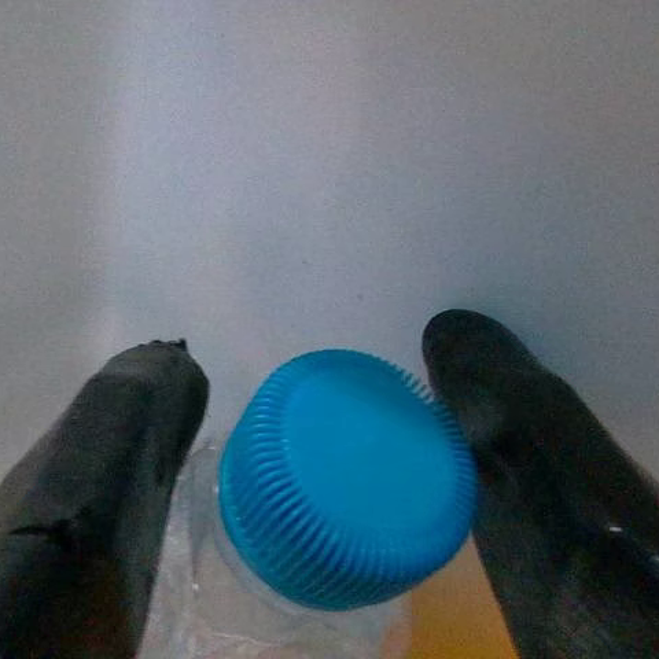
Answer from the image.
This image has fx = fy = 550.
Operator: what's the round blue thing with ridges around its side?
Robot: It's a plastic screw cap on a clear bottle.
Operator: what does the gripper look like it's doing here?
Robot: It looks to be gripping or lining up on the capped top of a plastic bottle.
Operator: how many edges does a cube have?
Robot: A cube has 12 edges.
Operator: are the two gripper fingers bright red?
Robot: No, they're black.
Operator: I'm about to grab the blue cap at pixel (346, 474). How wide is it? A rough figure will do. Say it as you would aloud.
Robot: Three centimetres.
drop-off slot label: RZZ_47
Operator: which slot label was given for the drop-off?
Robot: RZZ_47
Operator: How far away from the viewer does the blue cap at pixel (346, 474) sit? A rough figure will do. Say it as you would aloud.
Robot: Seven centimetres.
